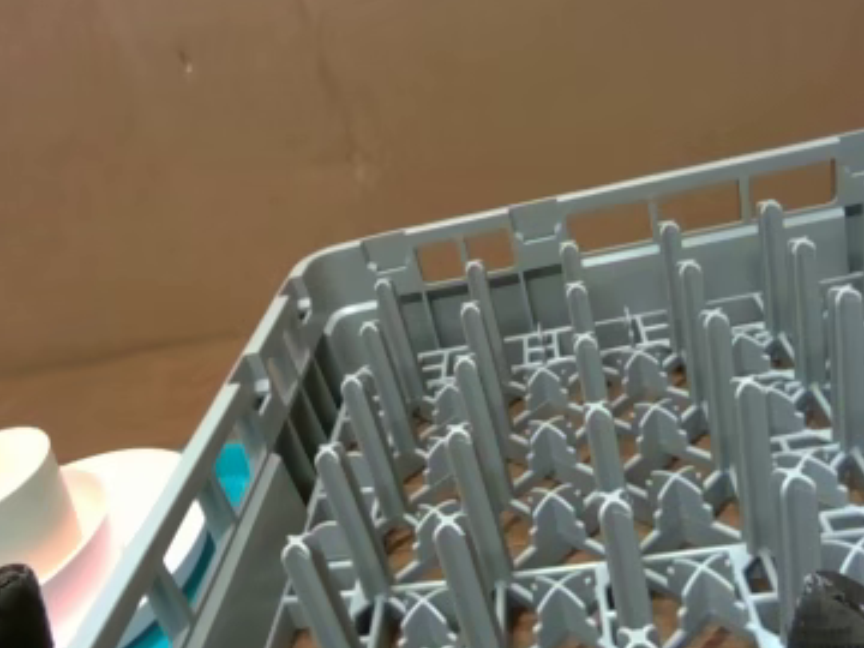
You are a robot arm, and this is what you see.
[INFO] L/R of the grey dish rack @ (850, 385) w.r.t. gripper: right
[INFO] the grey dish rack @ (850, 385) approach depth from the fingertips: 8.8 in
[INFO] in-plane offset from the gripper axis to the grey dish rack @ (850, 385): right: 7.3 in, down: 3.6 in
